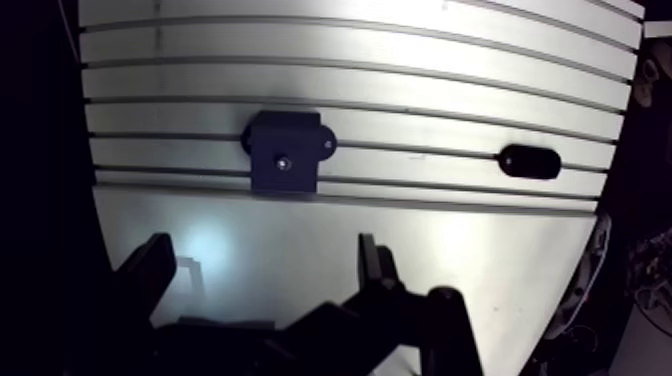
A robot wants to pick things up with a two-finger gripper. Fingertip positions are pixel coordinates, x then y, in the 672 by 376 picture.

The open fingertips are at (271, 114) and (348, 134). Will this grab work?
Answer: No

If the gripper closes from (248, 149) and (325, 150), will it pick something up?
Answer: Yes

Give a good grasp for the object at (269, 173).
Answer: [[247, 150], [325, 152]]

